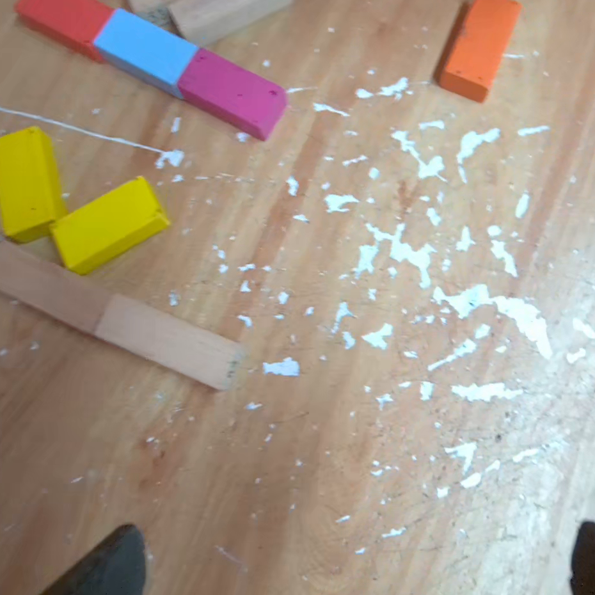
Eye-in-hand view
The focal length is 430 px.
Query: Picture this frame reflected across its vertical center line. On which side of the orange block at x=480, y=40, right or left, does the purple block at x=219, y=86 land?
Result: Right.
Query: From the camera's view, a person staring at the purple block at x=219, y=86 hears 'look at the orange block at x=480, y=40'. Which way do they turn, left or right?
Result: Right.
